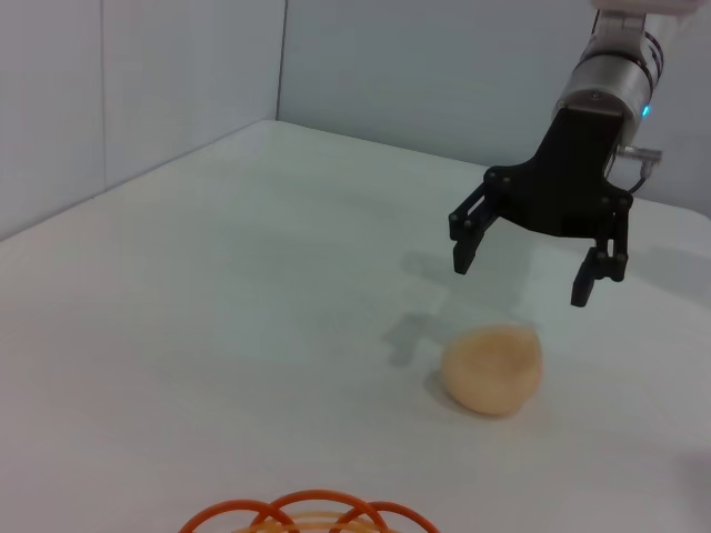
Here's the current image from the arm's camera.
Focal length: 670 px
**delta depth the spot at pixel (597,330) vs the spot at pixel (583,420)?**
106 millimetres

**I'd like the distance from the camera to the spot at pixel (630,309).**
587 millimetres

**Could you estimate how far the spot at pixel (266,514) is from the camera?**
325 millimetres

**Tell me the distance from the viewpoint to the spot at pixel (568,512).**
365 millimetres

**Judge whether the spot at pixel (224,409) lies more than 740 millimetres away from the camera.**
no

